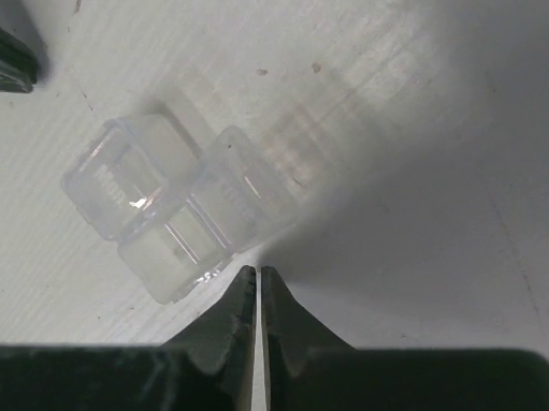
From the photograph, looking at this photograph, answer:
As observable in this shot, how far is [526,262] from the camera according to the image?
0.12 metres

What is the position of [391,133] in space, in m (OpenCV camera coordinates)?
(0.033, -0.020, 0.121)

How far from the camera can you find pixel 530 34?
102mm

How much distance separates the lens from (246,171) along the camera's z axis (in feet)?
0.47

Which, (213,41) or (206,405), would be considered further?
(213,41)

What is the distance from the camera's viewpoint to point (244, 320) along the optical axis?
3.76 inches

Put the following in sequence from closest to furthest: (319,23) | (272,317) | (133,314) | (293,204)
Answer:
(272,317) → (319,23) → (293,204) → (133,314)

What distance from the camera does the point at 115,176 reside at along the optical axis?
0.496 feet

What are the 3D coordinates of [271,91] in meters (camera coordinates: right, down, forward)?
(-0.001, -0.035, 0.130)

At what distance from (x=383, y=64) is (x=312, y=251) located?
0.205 ft

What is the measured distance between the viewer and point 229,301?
0.11 m

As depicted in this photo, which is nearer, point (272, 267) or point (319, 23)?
point (319, 23)

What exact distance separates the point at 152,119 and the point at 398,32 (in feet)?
0.27

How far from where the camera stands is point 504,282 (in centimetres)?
12.3

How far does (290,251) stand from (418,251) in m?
0.04

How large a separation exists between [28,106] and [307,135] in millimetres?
118

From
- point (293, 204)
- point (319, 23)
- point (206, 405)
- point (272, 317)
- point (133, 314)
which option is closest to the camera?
point (206, 405)

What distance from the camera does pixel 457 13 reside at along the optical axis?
0.348ft

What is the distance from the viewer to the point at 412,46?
11.2 cm

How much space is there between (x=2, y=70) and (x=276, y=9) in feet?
0.32

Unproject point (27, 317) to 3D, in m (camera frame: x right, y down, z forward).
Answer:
(-0.134, 0.061, 0.219)

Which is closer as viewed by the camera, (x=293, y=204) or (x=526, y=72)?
(x=526, y=72)

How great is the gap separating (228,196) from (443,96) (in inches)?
2.92
